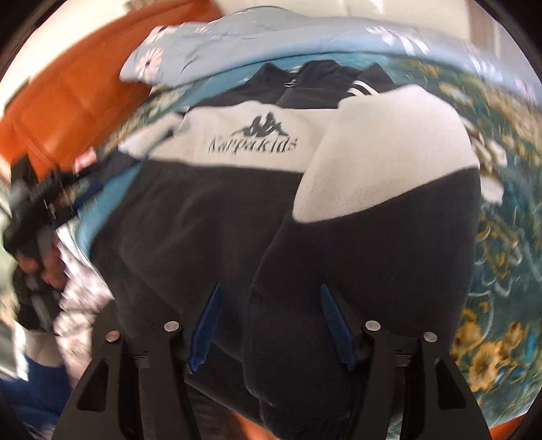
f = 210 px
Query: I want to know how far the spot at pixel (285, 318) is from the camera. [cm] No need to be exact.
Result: 11 cm.
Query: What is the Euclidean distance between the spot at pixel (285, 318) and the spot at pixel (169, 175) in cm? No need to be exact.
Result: 22 cm.
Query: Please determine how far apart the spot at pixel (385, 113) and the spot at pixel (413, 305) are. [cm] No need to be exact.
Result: 15 cm.
